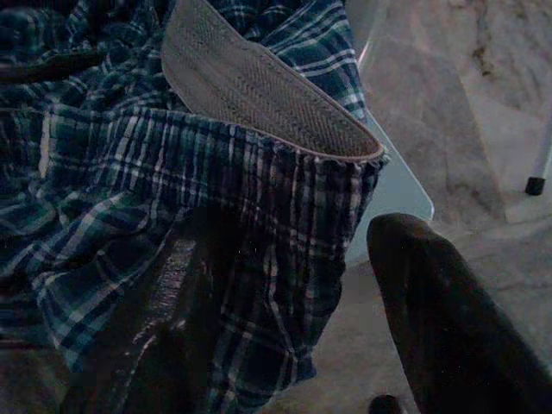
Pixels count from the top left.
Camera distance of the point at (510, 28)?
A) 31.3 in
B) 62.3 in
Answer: A
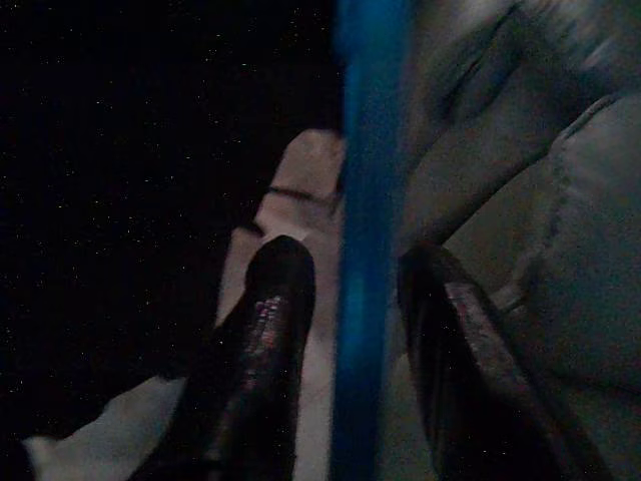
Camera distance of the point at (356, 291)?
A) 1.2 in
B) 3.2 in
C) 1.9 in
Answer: B
